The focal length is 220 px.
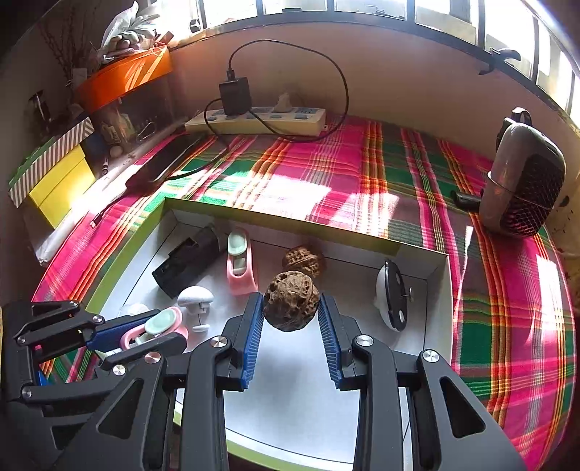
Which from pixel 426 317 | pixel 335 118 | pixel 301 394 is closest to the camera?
pixel 301 394

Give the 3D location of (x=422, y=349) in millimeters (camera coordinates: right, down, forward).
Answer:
(92, 73, 120)

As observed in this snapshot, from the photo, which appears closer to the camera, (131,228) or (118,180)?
(131,228)

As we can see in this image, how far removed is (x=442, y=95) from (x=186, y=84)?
0.564 m

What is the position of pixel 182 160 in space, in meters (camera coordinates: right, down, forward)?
(-0.159, -0.124, 0.292)

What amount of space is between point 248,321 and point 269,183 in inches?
7.00

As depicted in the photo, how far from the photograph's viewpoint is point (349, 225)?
0.195 meters

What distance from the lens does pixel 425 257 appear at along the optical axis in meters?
0.135

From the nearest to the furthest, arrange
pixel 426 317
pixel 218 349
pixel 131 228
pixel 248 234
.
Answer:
pixel 218 349, pixel 426 317, pixel 248 234, pixel 131 228

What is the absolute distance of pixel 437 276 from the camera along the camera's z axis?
13.3 centimetres

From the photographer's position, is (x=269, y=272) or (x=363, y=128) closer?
(x=269, y=272)

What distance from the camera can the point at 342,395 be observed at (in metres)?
0.110

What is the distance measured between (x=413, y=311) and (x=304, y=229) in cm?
10.1

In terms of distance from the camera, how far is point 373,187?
226mm

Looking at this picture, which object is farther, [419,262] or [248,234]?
[248,234]

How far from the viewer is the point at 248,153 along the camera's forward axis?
11.36 inches

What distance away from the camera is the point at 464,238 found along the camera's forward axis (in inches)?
6.96

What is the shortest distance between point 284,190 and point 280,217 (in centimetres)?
8.2

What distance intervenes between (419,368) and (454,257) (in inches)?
6.03

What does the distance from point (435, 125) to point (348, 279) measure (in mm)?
379

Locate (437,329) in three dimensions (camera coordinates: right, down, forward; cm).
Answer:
(9.6, 5.6, 11.2)

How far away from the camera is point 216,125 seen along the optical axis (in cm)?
33.7

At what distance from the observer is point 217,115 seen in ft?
1.161
